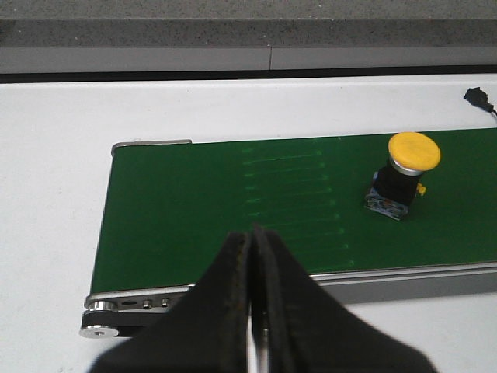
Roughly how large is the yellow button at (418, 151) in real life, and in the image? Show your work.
Physical size ~ 3.7 cm
Endpoints: (389, 151), (439, 151)
Size in pixels = 439 - 389 = 50 px
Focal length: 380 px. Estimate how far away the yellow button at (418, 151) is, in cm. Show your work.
Distance = focal length * physical size / size in pixels = 380 * 3.7 / 50 = 28.1 cm
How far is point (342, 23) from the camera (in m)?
0.493
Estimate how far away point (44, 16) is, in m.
0.469
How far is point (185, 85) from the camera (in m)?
0.547
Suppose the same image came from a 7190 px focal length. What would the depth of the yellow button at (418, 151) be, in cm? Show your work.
Distance = focal length * physical size / size in pixels = 7190 * 3.7 / 50 = 532.1 cm
